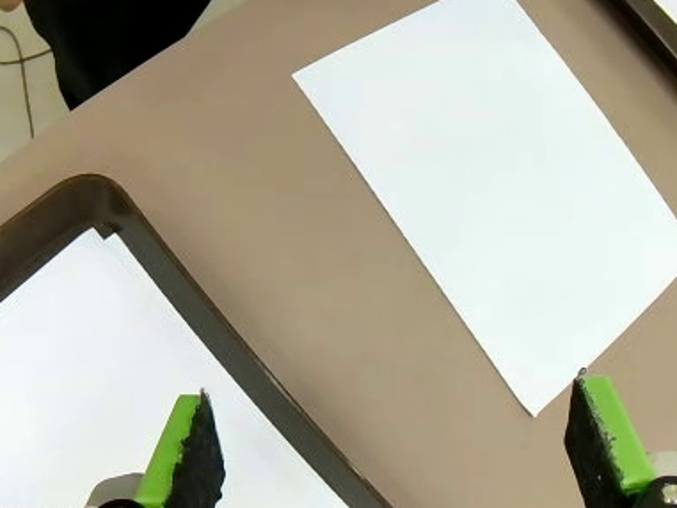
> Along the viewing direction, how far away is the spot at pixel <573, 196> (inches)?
18.6 inches
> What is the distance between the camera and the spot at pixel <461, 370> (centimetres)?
42.3 centimetres
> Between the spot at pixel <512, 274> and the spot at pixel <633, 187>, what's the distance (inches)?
5.6 inches
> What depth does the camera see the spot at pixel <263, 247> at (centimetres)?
41.3 centimetres
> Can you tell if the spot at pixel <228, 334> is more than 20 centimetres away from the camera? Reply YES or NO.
YES
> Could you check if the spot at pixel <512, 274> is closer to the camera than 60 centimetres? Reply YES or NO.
YES
